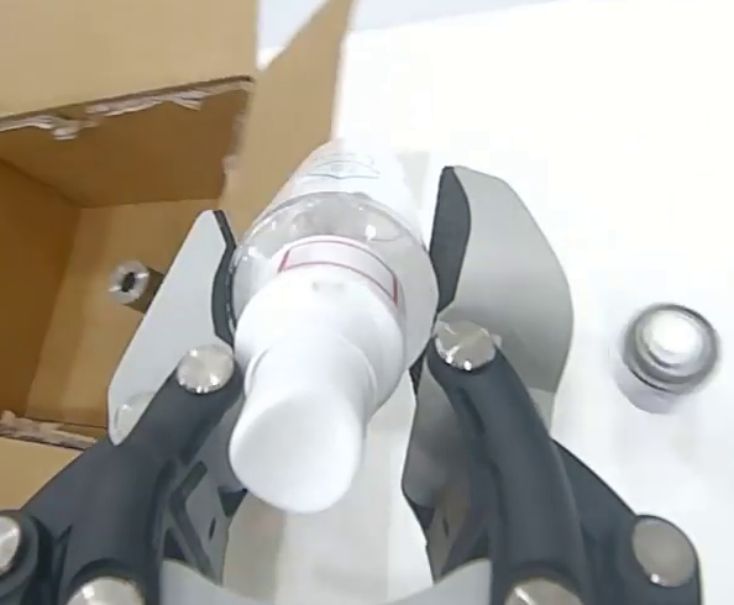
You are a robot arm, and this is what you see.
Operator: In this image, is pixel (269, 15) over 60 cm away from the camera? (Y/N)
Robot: Y.
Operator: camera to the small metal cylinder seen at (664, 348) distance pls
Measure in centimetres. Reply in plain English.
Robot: I'd say 29.6 cm.
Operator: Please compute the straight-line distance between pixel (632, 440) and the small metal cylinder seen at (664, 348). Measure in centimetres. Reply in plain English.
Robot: Straight line: 10.8 cm.
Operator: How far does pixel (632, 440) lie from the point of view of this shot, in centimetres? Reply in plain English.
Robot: The camera is 38.4 cm from pixel (632, 440).
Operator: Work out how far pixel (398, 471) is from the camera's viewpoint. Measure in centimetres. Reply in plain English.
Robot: The depth is 43.0 cm.
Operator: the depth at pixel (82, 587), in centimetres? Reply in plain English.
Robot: I'd say 6.8 cm.
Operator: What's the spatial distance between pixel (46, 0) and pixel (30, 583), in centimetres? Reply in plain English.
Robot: Just about 50.1 cm.
